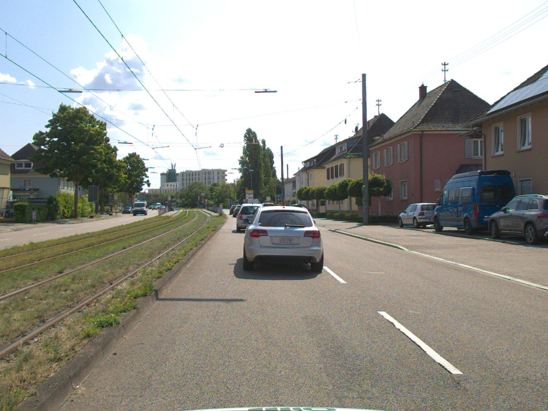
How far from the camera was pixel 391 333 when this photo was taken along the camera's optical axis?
6.74 metres

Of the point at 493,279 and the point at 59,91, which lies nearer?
the point at 493,279

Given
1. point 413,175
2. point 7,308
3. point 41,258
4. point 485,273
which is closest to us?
point 7,308

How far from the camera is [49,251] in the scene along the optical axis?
18416mm

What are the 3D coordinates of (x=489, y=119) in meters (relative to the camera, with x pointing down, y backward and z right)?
(-4.39, -29.86, 11.54)

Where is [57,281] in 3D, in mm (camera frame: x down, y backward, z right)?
(1423, -10778, -4244)

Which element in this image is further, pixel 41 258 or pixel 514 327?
pixel 41 258

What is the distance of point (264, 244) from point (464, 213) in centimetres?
1724

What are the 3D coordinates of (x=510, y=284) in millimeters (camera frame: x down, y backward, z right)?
(1491, -11026, 4659)

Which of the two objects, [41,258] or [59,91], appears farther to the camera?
[59,91]

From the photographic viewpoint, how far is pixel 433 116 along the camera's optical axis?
43124 mm

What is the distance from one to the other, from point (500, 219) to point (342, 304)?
15.9 metres

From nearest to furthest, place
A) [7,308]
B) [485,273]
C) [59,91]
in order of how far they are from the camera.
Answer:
[7,308], [485,273], [59,91]

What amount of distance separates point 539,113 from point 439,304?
63.9ft

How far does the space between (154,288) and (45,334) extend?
250cm

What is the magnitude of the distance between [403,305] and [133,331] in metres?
4.16

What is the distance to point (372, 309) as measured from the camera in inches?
325

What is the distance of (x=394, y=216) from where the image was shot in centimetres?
4198

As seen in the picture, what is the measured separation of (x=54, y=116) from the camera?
2387 inches

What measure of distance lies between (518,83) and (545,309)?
2414 cm

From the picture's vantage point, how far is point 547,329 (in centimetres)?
706

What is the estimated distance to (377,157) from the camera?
52728mm

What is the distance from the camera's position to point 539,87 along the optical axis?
24854 mm
